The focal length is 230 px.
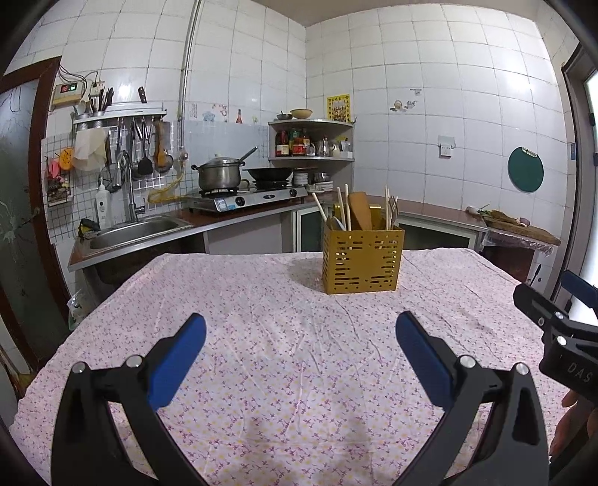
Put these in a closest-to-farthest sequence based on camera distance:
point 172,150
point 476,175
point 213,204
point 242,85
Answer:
point 213,204 → point 172,150 → point 476,175 → point 242,85

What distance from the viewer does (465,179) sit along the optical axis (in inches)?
53.73

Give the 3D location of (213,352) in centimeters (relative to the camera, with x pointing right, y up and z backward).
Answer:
(-12.1, -15.0, -28.3)

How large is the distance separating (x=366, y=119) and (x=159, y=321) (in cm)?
205.2

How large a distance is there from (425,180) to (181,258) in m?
1.76

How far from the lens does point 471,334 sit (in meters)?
0.29

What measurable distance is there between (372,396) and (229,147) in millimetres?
1726

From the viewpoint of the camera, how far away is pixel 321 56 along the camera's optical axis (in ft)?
5.78

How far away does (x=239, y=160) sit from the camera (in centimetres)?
114.7

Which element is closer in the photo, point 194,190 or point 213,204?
point 213,204

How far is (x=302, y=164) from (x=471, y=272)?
1790 mm

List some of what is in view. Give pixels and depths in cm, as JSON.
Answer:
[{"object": "floral-clothed worktop", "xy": [284, 359], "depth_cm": 28.1}, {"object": "yellow perforated metal utensil caddy", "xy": [361, 260], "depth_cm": 42.8}]

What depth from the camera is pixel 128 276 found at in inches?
29.86

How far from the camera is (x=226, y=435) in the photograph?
0.539ft

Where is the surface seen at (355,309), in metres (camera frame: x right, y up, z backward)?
(0.100, -0.115, -0.391)

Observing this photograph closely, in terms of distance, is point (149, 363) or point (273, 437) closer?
point (149, 363)

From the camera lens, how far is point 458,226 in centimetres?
104.1

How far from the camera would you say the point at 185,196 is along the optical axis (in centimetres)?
135.6
